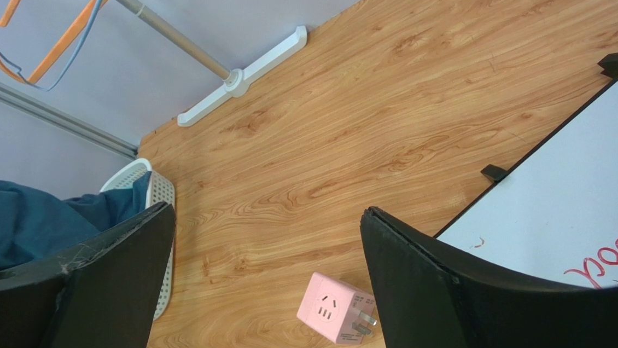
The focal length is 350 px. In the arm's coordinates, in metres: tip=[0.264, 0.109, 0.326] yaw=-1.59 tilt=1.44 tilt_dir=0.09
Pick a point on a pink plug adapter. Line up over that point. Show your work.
Pink plug adapter: at (337, 307)
Spot straight below the gripper: (464, 308)
Error right in the picture ≈ -0.112 m
Error up in the picture ≈ 0.005 m
Picture right, in the arm's axes = (cos(yaw), sin(yaw)) = (cos(-1.59), sin(-1.59)) = (-0.019, -1.000)
Picture up, in the arm's axes = (-sin(yaw), cos(yaw)) = (1.000, -0.019)
Move = error right · picture right + error up · picture up = -0.112 · (-0.019, -1.000) + 0.005 · (1.000, -0.019) = (0.007, 0.112) m
Goal = tip + move = (0.264, 0.109) + (0.007, 0.112) = (0.271, 0.221) m
Distance to move = √(0.007² + 0.112²) = 0.112 m
Lined up before moving (within 0.02 m)? 0.112 ≥ 0.02, so no
